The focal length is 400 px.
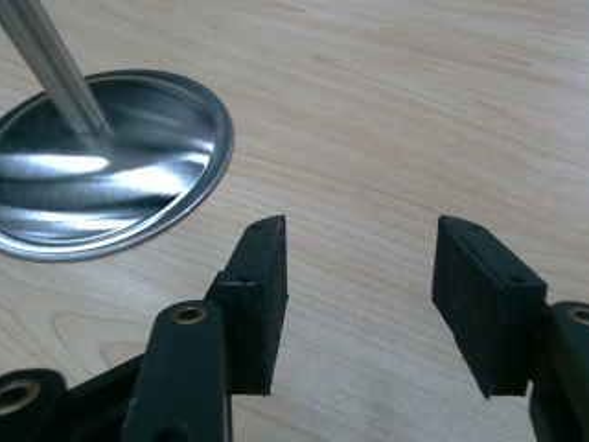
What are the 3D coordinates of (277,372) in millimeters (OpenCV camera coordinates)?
(-7, 60, 160)

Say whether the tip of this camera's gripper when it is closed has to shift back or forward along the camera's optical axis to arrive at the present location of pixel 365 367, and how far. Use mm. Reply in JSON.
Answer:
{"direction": "forward", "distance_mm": 47}

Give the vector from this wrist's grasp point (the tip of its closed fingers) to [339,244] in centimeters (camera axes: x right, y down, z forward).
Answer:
(0.4, 0.5, 8.1)

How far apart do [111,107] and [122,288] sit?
0.384 feet

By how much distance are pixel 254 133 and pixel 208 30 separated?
12.2 centimetres

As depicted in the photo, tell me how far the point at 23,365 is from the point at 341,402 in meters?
0.129

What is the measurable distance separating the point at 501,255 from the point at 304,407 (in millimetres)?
104

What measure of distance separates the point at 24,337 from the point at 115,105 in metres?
0.136

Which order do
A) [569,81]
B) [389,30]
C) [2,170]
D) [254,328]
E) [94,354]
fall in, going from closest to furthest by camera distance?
[254,328] < [94,354] < [2,170] < [569,81] < [389,30]

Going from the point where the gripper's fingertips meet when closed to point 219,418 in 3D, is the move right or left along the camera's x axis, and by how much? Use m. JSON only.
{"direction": "left", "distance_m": 0.027}

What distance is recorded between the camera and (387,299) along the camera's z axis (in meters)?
0.174

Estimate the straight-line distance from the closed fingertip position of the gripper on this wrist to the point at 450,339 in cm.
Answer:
8.1

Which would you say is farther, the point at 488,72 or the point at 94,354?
the point at 488,72

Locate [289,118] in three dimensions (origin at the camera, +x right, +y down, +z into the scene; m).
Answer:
(-0.002, -0.063, 0.246)

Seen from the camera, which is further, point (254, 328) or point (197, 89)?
point (197, 89)

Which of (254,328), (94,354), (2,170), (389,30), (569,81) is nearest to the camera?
(254,328)

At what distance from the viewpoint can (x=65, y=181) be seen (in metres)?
0.220

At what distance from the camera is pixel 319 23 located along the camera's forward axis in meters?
0.308

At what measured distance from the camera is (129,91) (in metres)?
0.255

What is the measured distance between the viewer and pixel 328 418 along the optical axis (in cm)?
14.9

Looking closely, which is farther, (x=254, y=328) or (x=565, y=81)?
(x=565, y=81)

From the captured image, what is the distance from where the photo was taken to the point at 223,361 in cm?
6.0

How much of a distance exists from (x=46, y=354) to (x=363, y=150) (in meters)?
0.179

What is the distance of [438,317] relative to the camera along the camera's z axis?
168mm

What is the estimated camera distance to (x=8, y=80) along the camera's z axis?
0.283m

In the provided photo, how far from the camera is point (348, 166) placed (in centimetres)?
22.1

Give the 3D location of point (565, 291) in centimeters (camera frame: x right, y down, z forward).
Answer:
(12.2, 3.2, 17.0)
